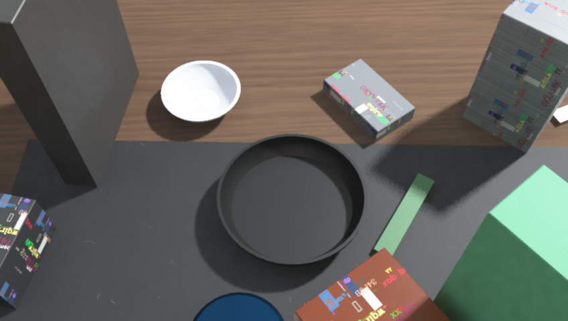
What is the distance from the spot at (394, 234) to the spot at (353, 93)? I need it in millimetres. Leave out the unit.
171
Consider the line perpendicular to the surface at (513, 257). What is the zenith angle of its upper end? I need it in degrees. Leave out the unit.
90
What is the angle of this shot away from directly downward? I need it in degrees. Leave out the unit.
34
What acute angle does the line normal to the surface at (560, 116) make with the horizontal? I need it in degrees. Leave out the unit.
89
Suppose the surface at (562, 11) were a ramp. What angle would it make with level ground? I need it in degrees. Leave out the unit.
0
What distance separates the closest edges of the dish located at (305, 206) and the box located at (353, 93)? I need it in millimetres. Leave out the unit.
50
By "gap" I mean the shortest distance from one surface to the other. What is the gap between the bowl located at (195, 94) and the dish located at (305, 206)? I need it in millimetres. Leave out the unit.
54
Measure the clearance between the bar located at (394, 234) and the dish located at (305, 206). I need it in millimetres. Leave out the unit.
23
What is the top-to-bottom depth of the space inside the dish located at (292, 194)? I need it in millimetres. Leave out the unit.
22
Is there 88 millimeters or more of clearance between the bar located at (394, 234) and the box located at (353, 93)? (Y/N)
N
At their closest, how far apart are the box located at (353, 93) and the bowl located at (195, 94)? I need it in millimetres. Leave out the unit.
95
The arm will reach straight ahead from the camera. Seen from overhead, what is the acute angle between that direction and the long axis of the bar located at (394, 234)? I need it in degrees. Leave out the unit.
32
